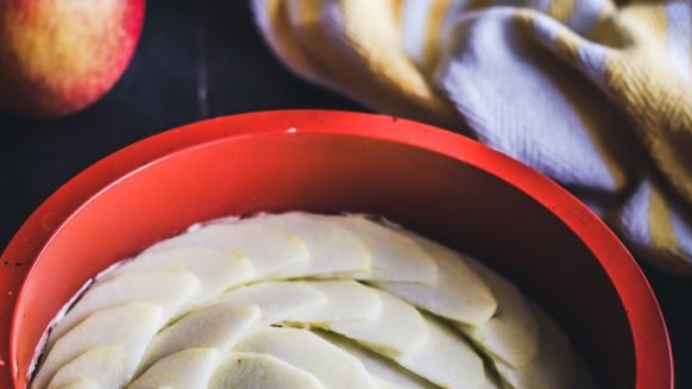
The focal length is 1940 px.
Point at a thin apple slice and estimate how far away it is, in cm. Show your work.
Location: (251, 243)
Opposite edges: (157, 243), (309, 252)
Span in pixels = sqrt((309 - 157)^2 + (252 - 243)^2) = 152 px
True span: about 4.8 cm
Depth = focal length * true span / span in pixels = 1940 * 4.8 / 152 = 61.3 cm
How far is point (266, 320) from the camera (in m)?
0.591
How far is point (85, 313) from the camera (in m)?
0.593
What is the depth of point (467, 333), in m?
0.596
